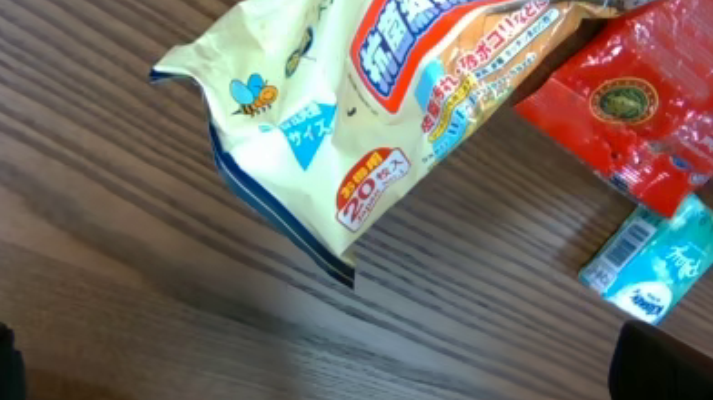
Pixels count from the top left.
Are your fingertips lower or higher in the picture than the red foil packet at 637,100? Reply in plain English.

In the picture, the fingertips appear lower than the red foil packet at 637,100.

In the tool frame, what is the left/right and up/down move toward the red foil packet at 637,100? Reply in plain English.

It's 15 cm to the right and 3 cm down in the gripper's frame.

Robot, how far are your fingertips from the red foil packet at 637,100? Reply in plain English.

23 cm.

